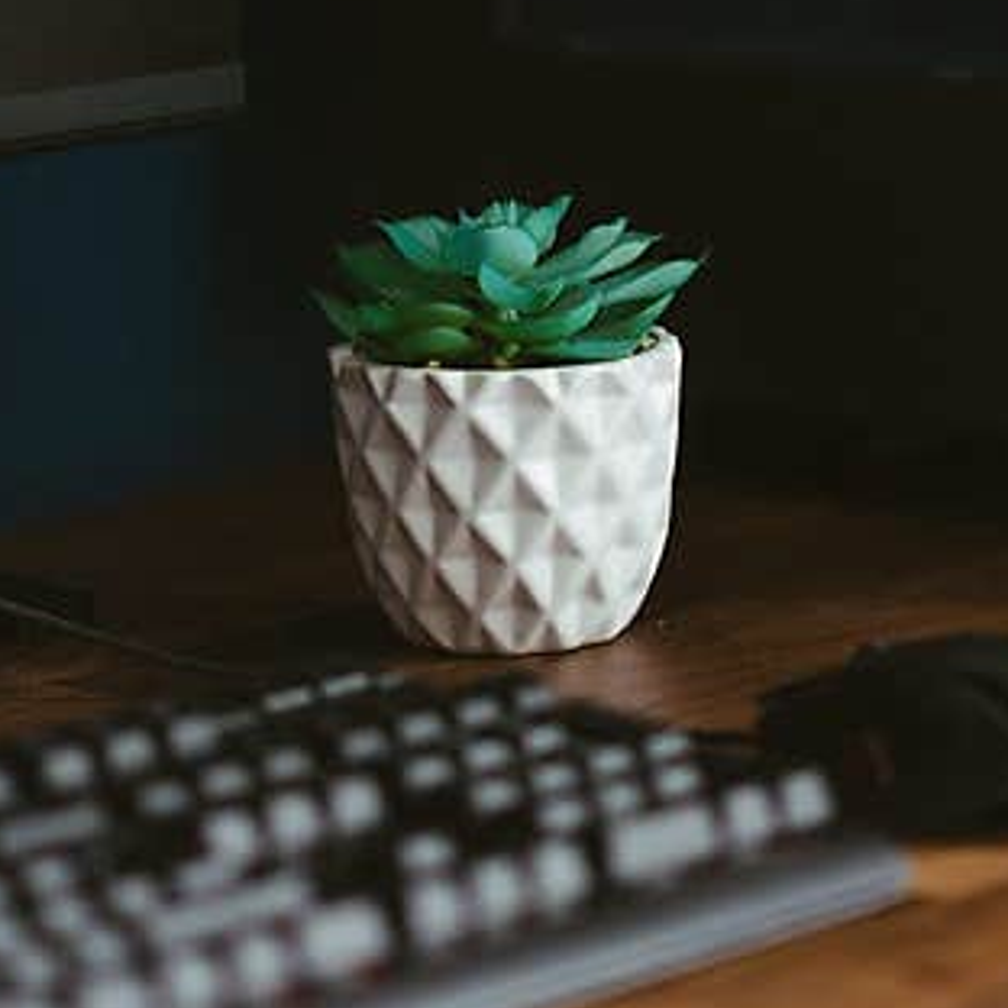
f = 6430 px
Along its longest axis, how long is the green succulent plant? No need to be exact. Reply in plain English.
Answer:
Tip to tip, the green succulent plant measures about 0.1 meters.
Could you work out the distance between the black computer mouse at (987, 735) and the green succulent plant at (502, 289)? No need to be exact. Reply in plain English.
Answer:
From the black computer mouse at (987, 735) to the green succulent plant at (502, 289) it is 0.2 meters.
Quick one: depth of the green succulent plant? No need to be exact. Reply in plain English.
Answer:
The green succulent plant appears at a camera distance of 1.6 meters.
